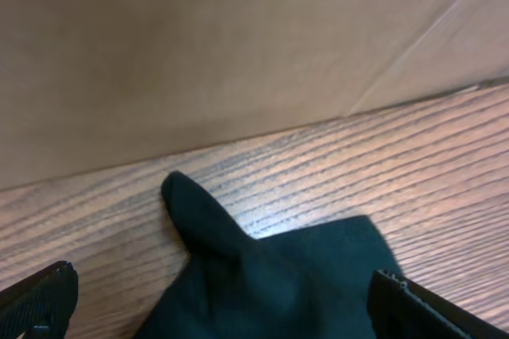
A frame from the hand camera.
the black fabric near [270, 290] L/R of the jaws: Right
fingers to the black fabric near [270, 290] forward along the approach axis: 5.5 cm
